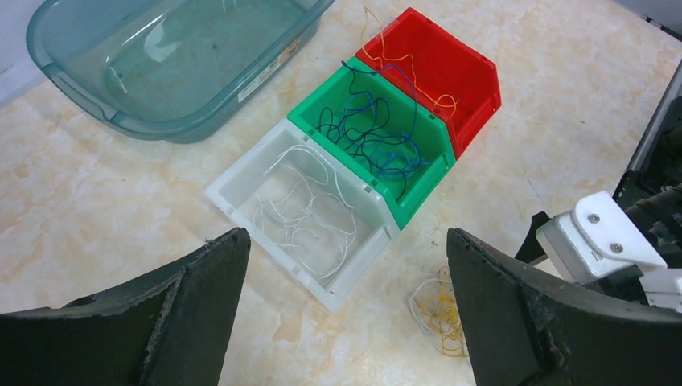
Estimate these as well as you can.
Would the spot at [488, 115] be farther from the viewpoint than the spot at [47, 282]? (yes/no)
Yes
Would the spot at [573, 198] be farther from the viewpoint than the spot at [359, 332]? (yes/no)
Yes
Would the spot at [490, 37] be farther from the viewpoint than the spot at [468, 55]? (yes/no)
Yes
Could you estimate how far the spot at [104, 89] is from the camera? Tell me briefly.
Approximately 45.7cm.
